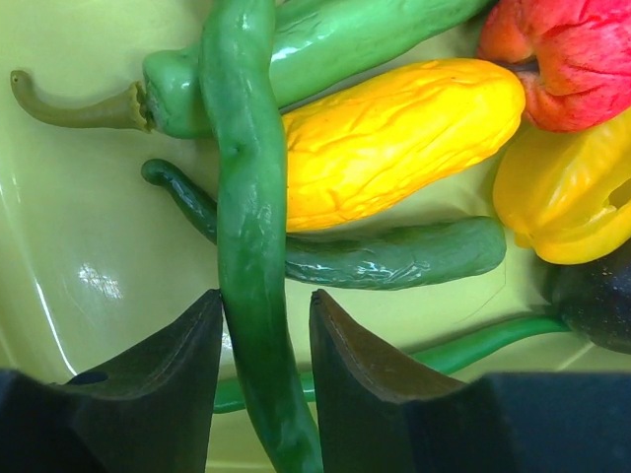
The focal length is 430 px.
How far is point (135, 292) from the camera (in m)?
0.182
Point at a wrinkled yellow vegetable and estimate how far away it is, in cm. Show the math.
Pixel: (393, 138)
Edges: (372, 78), (418, 190)
Apparent size = √((418 - 372)² + (190 - 78)²) = 121 px
Actual size ≈ 4.5 cm
Depth = focal length · actual size / apparent size = 430 · 4.5 / 121 = 16.0 cm
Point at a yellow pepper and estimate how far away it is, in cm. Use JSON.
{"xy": [591, 187], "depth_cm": 17.2}
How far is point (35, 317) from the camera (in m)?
0.171
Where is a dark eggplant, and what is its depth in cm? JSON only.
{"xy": [630, 296], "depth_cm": 19.2}
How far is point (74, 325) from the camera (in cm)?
17.9
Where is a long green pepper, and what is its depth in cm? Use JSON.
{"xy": [250, 197], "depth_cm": 12.5}
